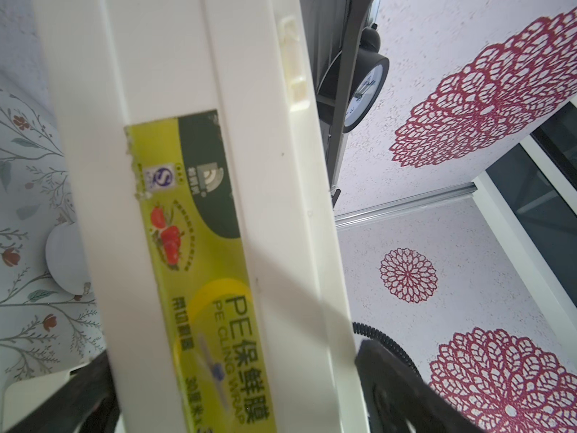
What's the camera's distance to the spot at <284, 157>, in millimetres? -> 75 mm
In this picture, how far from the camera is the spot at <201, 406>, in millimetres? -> 74 mm
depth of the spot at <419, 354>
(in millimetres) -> 794 mm
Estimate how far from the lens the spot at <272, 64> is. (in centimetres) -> 7.3 cm
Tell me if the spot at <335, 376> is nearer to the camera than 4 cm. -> no
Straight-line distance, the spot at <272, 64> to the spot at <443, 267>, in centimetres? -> 97.6 cm
